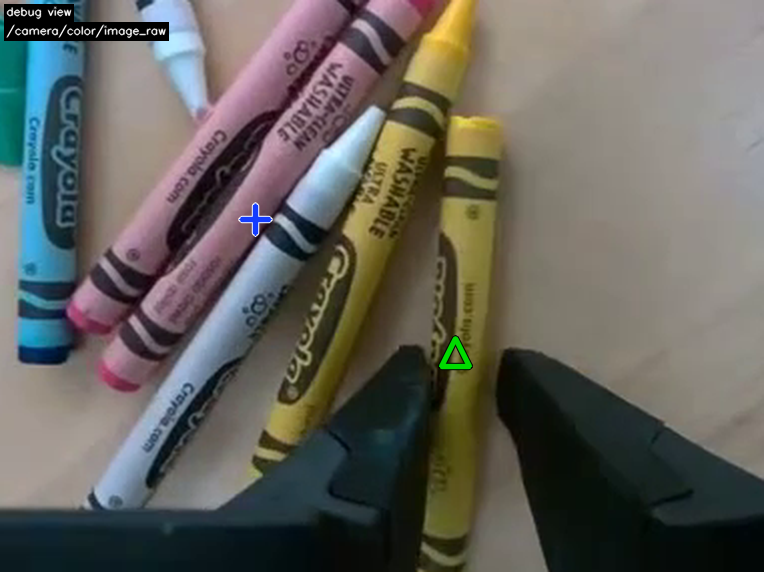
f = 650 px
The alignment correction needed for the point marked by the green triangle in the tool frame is 0.5 centimeters to the left and 1.0 centimeters up.
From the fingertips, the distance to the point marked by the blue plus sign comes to 4.5 centimeters.
